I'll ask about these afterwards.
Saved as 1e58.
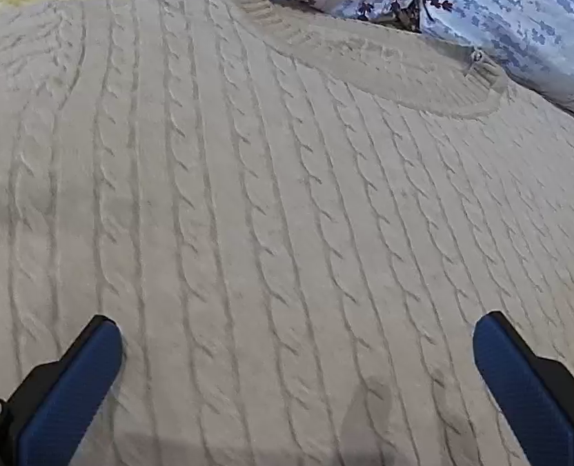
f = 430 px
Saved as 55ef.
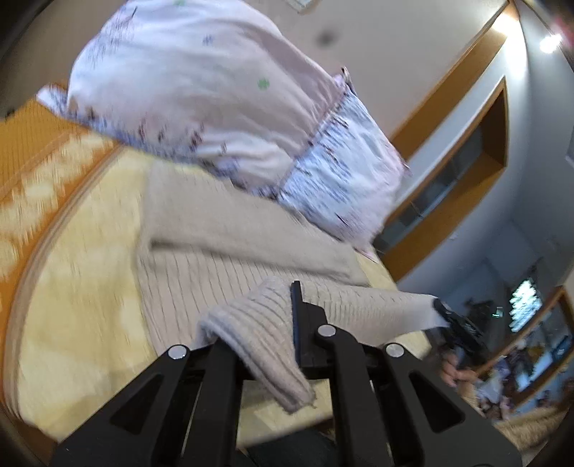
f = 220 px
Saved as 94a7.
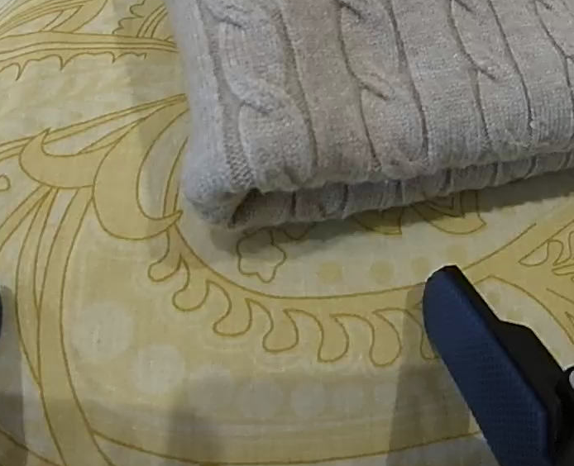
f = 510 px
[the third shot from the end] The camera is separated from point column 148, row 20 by 0.199 metres.
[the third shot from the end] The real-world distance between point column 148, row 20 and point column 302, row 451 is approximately 0.213 metres.
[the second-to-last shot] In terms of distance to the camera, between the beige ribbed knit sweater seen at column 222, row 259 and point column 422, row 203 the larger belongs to point column 422, row 203.
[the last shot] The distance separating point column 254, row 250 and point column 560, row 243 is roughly 0.086 metres.
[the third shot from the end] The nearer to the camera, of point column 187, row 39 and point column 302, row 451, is point column 302, row 451.
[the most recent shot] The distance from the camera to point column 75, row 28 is 0.137 metres.
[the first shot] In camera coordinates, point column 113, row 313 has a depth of 0.120 metres.
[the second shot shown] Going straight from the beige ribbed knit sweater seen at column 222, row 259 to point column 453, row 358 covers 0.435 metres.
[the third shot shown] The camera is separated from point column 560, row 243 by 0.129 metres.
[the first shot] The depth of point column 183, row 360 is 0.121 metres.
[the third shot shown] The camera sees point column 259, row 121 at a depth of 0.086 metres.
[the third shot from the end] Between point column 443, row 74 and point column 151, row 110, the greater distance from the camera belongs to point column 443, row 74.
